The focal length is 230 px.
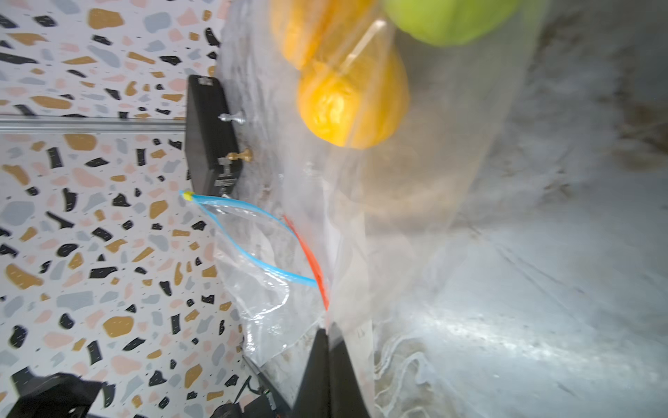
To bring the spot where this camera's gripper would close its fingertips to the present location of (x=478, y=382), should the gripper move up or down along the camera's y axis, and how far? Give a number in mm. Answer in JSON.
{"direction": "down", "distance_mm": 59}

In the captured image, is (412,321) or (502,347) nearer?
(502,347)

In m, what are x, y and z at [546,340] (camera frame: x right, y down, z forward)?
(0.115, 0.066, 0.124)

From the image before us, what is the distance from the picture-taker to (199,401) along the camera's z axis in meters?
0.744

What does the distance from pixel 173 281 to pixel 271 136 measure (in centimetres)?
65.0

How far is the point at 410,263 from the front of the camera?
186 millimetres

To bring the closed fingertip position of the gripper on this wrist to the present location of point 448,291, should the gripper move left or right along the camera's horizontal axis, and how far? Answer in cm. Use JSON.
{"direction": "right", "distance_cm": 8.3}

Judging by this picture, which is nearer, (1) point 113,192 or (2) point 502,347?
(2) point 502,347

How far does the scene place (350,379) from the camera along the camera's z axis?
6.8 cm

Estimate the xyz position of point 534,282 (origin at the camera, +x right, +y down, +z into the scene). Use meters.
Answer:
(0.109, 0.037, 0.124)

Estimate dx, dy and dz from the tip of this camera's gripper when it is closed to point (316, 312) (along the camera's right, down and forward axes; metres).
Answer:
(-0.019, 0.086, 0.231)

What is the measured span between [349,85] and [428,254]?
0.121 meters

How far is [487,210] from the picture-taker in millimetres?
137

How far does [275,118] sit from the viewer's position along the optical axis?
33.6cm

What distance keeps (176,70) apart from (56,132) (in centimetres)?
39.5

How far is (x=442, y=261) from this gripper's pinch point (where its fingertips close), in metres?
0.106

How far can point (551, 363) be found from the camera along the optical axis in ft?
0.405

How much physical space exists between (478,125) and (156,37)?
63.3 centimetres

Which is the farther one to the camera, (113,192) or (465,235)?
(113,192)

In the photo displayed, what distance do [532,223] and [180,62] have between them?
2.351ft

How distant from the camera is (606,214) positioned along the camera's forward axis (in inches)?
3.95

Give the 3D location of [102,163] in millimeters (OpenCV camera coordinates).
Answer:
(-668, -120, 687)

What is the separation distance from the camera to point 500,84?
12.3cm

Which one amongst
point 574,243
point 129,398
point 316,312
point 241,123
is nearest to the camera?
point 574,243

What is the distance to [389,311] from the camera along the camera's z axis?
8.38 inches

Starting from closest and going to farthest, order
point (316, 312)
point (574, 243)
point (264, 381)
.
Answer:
point (574, 243), point (316, 312), point (264, 381)

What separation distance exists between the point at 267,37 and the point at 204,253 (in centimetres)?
69.4
